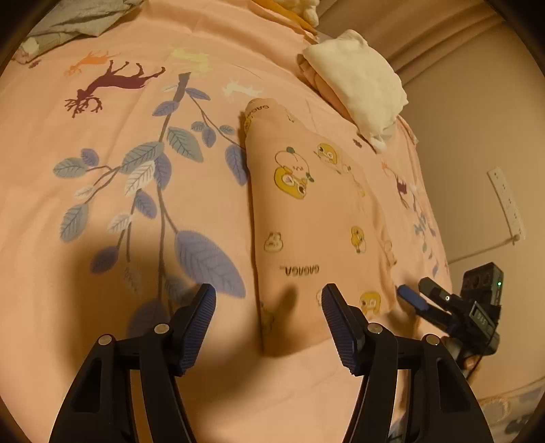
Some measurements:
What's nearer the camera in this picture, point (229, 284) or point (99, 310)? Answer in a sentence.

Point (99, 310) is in front.

What's nearer the camera in this picture, point (193, 59) or point (283, 299)? Answer in a sentence.

Point (283, 299) is in front.

Report the depth value at point (193, 179). [m] Answer in a sentence.

The depth is 0.144 m.

From the camera, how far is point (228, 188)? [m] Tell me briefly.

0.159 m from the camera.

Could you estimate how far point (334, 408) is from the camera? [m] Answer in a sentence.

The depth is 0.137 m.

Tell me how far it is between point (228, 188) and point (334, 408). [m] Tell me briefly.

Somewhere around 0.216 m.

